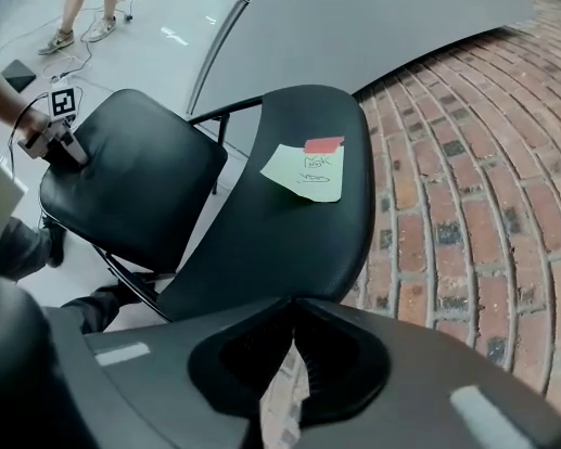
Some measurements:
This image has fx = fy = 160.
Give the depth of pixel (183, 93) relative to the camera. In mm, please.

Around 677 millimetres.

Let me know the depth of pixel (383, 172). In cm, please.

Around 32.5 centimetres.

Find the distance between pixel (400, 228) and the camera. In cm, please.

Around 25.2 centimetres.

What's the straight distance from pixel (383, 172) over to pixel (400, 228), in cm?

Around 14.9 centimetres.

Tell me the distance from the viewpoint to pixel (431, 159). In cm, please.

Around 23.7 centimetres.

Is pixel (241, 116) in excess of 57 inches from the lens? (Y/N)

N.

